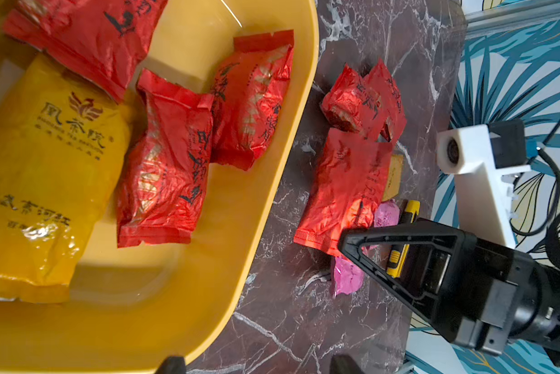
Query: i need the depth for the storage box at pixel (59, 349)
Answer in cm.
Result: About 13.7 centimetres
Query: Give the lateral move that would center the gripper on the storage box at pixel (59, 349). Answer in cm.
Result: Left: 8.9 centimetres
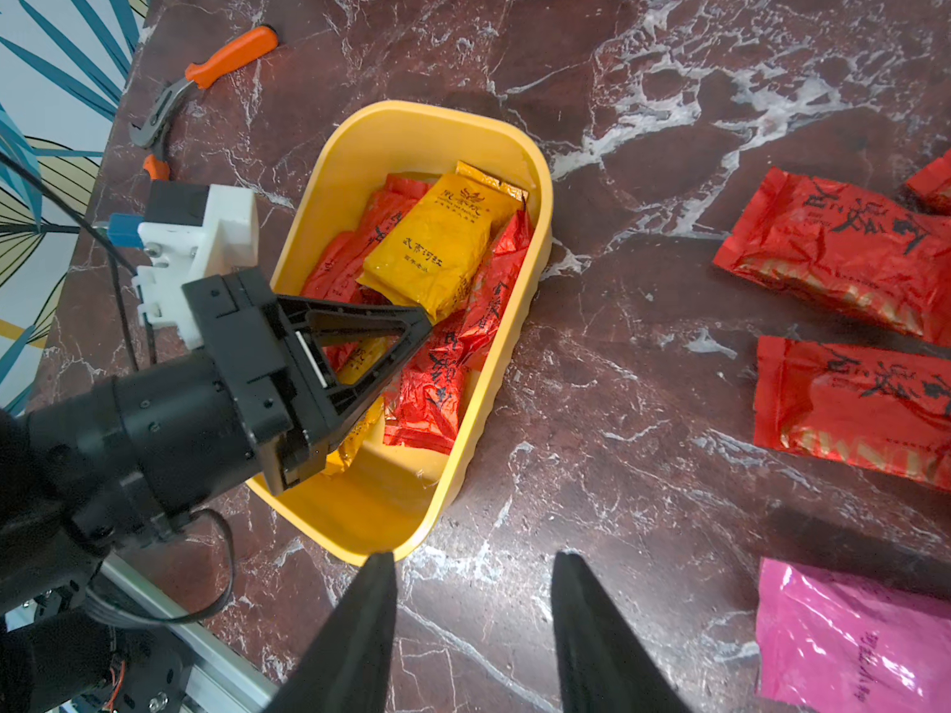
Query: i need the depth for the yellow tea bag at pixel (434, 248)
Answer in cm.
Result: About 25.2 centimetres
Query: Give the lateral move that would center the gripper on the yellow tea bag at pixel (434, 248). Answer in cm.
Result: Left: 2.4 centimetres
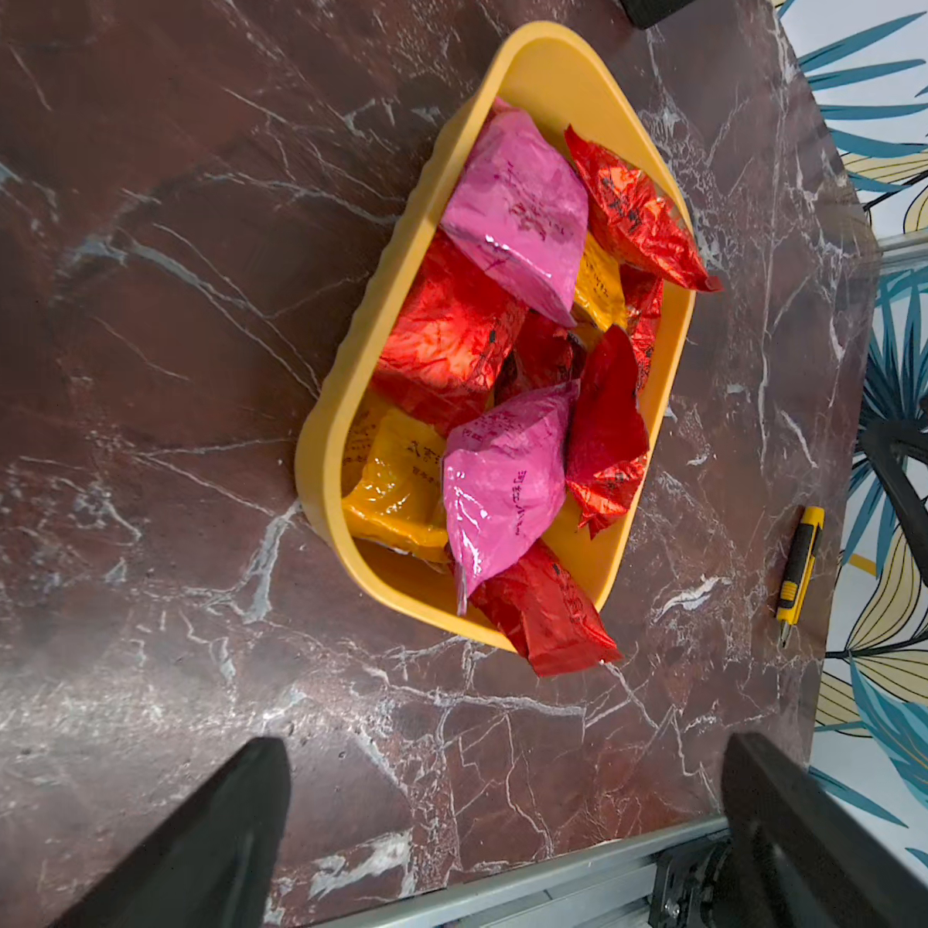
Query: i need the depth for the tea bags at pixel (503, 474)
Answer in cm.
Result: About 18.8 centimetres
